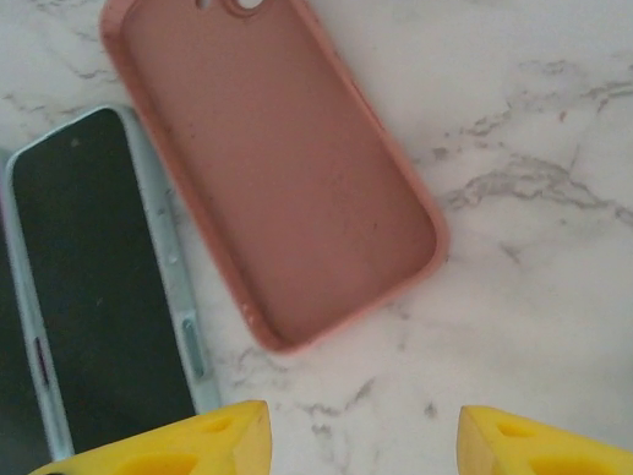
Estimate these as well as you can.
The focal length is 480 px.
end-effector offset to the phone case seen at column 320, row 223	Left by 2 cm, then up by 1 cm, then forward by 8 cm
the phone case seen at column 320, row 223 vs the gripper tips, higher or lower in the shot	Higher
